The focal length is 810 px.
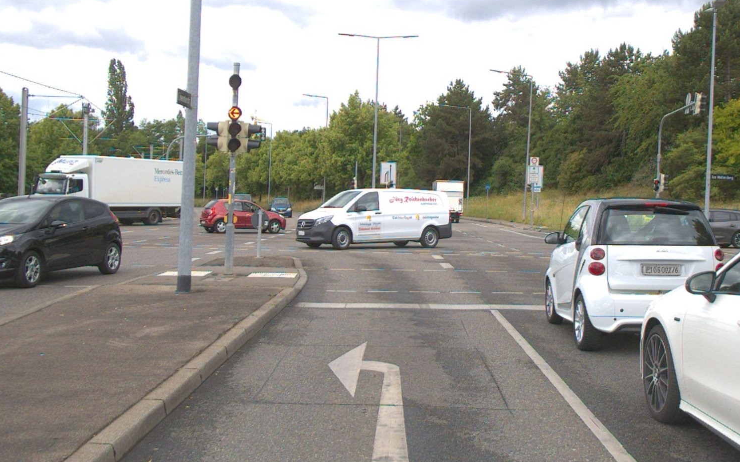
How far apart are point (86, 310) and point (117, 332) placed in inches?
75.9

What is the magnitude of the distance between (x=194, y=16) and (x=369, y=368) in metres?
6.50

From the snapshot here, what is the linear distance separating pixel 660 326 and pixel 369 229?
65.0 feet

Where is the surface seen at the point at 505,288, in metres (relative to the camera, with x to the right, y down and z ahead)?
(2.39, 0.96, 14.06)

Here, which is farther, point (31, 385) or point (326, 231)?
point (326, 231)

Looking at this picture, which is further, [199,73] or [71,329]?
[199,73]

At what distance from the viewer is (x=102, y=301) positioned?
10.7m

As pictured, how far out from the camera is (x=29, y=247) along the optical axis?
44.2ft

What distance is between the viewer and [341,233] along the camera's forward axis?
987 inches

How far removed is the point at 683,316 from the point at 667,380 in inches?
21.0

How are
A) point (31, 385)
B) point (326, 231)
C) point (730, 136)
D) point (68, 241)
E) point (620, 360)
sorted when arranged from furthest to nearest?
1. point (730, 136)
2. point (326, 231)
3. point (68, 241)
4. point (620, 360)
5. point (31, 385)

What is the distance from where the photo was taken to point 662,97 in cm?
6102

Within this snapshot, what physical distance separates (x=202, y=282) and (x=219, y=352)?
6.94 m

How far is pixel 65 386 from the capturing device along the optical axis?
5982mm

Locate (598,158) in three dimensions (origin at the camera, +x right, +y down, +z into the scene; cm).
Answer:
(2210, -664, 7666)

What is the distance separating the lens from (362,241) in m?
25.5

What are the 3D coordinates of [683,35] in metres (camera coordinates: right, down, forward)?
(24.83, -14.75, 62.10)

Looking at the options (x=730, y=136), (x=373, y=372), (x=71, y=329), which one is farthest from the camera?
(x=730, y=136)

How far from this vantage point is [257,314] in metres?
9.65

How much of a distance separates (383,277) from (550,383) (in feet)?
30.1

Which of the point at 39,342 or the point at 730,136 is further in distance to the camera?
the point at 730,136

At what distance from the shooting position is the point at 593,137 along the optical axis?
3010 inches

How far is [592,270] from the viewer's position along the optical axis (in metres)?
8.17
